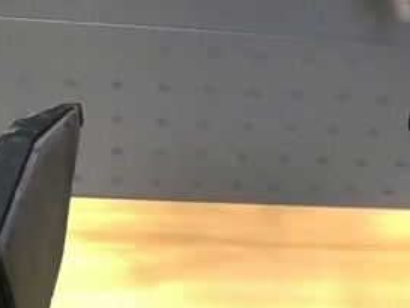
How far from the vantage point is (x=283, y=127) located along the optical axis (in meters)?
0.321

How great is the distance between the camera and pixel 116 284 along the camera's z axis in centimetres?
32.1

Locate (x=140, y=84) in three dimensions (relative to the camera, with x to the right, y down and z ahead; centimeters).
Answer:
(-3.3, -3.5, 30.0)

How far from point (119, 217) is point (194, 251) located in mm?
49

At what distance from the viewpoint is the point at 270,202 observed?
1.174 ft

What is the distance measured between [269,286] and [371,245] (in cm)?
7.0

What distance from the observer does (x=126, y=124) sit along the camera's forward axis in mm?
316

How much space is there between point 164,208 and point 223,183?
0.127 ft

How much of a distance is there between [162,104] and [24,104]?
7.1 cm

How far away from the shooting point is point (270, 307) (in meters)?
0.320

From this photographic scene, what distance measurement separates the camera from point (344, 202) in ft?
1.188

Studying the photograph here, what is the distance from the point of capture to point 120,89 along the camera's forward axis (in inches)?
11.83

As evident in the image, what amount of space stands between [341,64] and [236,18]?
60 mm

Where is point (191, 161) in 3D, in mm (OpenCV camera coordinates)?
(-8, 4, 337)

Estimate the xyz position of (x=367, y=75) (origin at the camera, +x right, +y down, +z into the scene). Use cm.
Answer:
(8.3, -4.0, 30.1)

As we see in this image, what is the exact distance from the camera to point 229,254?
341mm

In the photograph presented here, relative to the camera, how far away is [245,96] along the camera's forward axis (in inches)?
12.07

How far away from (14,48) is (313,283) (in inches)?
7.90

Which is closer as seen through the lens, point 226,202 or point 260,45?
point 260,45
